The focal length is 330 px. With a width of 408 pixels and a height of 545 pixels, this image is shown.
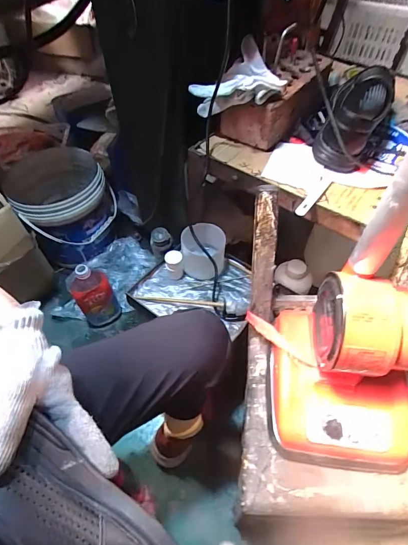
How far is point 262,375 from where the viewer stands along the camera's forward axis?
54.8 cm

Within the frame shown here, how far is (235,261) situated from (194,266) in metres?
0.10

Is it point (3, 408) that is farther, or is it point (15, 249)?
point (15, 249)

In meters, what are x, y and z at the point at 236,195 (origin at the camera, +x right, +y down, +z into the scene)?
(0.097, -0.228, 0.983)

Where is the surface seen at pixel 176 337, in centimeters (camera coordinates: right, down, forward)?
(-3.4, 8.1, 41.4)

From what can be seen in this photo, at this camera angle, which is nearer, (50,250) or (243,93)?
(243,93)

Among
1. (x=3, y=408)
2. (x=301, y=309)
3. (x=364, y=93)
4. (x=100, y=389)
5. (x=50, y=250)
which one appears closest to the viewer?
(x=3, y=408)

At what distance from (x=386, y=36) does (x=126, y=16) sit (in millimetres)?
1271

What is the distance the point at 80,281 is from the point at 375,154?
678 mm

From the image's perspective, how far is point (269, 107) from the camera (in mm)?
543

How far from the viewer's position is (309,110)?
610 mm

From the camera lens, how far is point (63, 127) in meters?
1.41

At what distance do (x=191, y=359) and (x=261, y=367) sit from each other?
0.652ft

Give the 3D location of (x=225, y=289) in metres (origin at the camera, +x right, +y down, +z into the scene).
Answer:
(0.044, 0.036, 0.689)

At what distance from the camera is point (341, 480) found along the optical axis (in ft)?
1.51

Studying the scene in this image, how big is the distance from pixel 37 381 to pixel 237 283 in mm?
490

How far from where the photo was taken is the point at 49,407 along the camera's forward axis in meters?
0.27

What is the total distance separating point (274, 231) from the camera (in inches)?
19.03

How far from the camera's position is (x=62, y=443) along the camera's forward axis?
258mm

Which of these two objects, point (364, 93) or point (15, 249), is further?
point (15, 249)

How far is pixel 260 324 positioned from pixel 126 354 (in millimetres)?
227

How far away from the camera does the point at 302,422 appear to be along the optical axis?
0.47 m

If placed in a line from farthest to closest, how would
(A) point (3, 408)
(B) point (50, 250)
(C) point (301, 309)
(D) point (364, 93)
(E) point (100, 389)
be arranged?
(B) point (50, 250)
(D) point (364, 93)
(C) point (301, 309)
(E) point (100, 389)
(A) point (3, 408)
